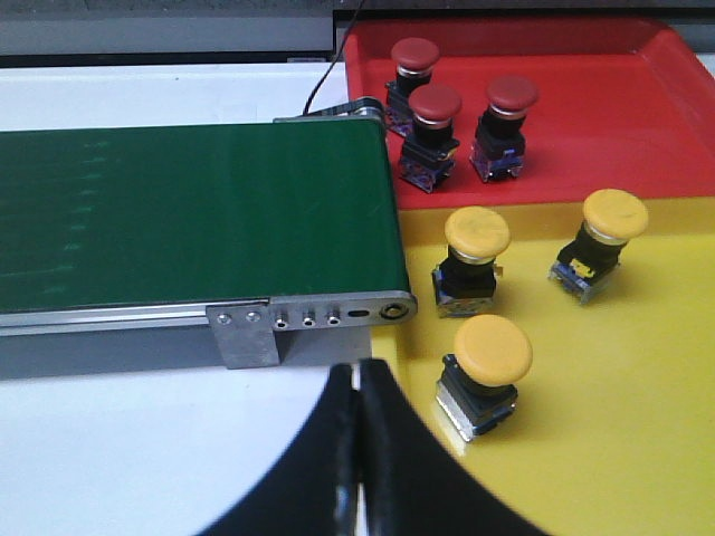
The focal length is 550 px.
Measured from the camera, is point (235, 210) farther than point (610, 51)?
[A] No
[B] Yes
[A]
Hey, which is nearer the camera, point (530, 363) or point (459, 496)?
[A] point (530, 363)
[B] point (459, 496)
[B]
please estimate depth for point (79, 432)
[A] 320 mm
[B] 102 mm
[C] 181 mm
[A]
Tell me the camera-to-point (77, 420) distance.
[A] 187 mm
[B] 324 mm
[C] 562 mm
[B]
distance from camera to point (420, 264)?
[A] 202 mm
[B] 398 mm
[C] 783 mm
[B]
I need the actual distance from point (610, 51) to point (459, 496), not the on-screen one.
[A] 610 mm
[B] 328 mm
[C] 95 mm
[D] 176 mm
[A]
